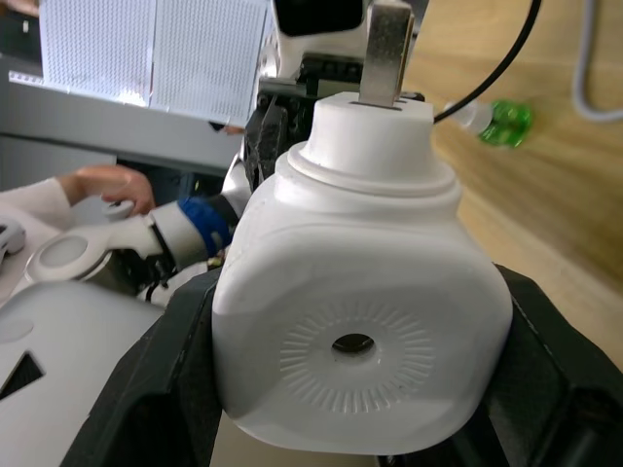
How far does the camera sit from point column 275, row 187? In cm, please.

7.8cm.

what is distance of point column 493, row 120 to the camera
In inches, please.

14.0in.

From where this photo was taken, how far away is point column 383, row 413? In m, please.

0.081m.

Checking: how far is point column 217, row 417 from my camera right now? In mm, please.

78mm.

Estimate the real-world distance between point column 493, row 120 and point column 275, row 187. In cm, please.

34.5cm.

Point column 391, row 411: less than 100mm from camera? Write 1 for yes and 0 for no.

1

